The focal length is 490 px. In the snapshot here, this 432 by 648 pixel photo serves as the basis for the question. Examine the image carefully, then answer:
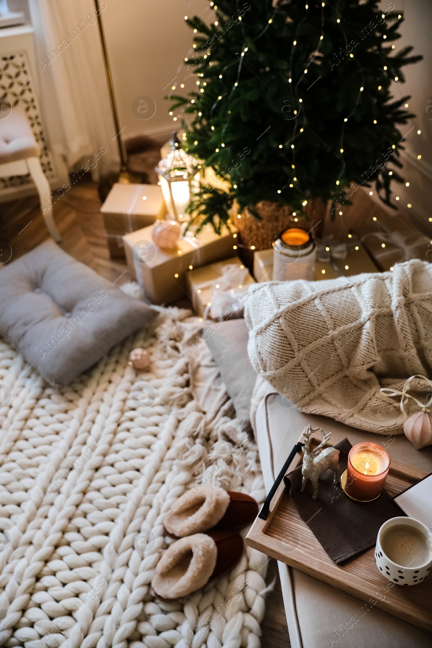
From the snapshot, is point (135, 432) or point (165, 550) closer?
point (165, 550)

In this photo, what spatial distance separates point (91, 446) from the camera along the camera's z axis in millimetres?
1399

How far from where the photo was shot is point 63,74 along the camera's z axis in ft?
7.09

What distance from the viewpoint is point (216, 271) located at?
1869 mm

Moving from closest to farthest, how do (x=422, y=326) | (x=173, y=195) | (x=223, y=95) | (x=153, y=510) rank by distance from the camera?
(x=422, y=326), (x=153, y=510), (x=223, y=95), (x=173, y=195)

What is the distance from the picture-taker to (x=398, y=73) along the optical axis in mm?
1497

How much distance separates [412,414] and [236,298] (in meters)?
0.76

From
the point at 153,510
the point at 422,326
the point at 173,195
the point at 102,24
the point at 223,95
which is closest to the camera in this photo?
the point at 422,326

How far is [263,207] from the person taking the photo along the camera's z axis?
1799mm

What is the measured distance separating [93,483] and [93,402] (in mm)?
267

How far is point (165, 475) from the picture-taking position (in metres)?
1.34

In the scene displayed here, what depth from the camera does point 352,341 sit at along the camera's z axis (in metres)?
1.10

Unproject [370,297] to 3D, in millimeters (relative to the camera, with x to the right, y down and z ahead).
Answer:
(343, -58, 1098)

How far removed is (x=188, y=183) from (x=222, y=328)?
0.62 meters

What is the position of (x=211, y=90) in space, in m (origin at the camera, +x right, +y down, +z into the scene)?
(-0.01, -0.73, 1.53)

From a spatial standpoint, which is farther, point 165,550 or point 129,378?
point 129,378

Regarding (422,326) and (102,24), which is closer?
(422,326)

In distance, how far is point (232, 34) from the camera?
1.44m

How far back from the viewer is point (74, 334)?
5.12 feet

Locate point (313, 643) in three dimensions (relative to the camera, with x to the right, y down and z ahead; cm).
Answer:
(16, 54, 84)

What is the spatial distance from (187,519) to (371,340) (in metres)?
0.62

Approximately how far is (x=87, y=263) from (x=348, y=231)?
110 cm

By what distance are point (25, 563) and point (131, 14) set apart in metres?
2.34
